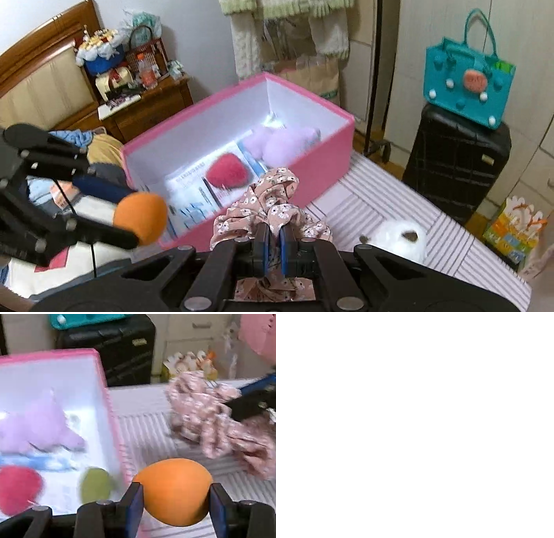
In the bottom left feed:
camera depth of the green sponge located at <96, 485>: 32.9 centimetres
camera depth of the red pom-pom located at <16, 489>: 31.7 centimetres
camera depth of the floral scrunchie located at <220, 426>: 21.2 centimetres
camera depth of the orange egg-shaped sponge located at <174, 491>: 15.2 centimetres
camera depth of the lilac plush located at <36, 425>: 36.8 centimetres
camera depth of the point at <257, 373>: 120.6 centimetres
